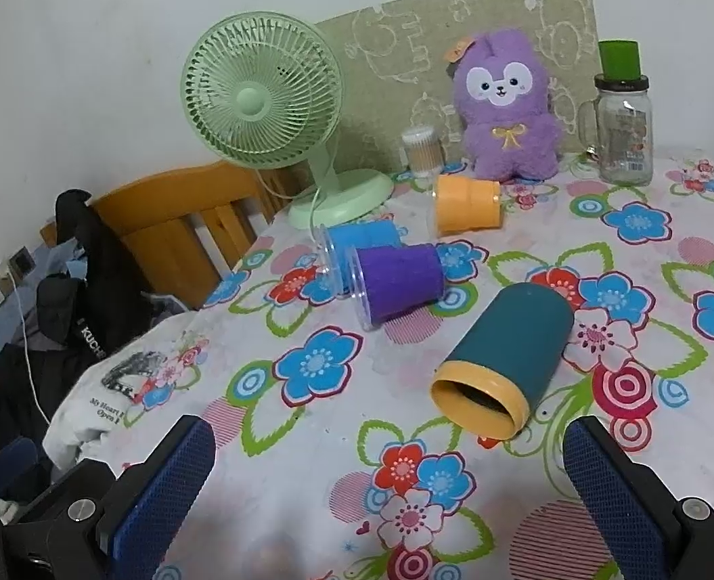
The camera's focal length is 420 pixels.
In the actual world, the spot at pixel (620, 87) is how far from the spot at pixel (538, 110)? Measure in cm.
About 12.5 centimetres
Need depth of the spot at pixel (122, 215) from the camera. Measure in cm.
About 92.0 centimetres
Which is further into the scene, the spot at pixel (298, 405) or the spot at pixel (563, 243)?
The spot at pixel (563, 243)
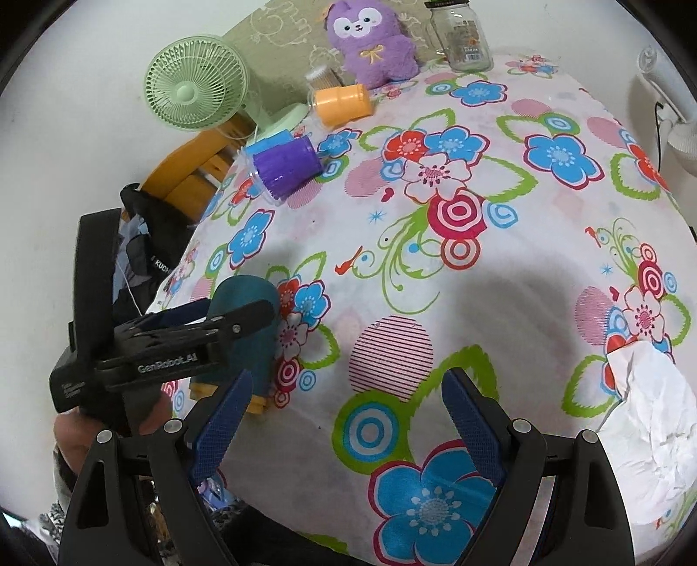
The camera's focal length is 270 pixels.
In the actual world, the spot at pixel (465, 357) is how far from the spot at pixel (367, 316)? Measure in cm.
About 7.6 centimetres
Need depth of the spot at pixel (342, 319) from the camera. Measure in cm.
About 20.3 centimetres
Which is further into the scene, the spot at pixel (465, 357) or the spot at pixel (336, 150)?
The spot at pixel (336, 150)
